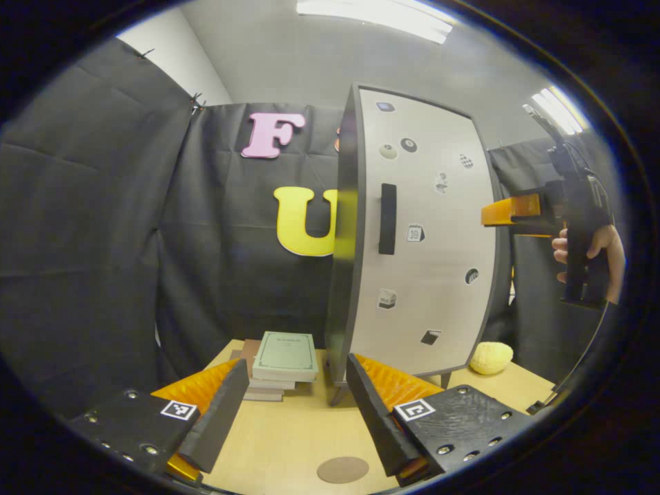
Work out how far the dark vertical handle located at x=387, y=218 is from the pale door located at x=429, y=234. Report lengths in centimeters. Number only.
11.3
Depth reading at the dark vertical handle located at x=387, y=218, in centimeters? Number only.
41.5
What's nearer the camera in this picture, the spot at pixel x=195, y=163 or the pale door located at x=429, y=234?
pale door located at x=429, y=234
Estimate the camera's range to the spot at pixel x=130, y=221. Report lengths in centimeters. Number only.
57.8
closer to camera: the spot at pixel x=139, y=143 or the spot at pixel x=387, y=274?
spot at pixel x=387, y=274
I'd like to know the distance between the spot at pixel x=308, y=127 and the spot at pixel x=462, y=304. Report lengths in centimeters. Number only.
110.1
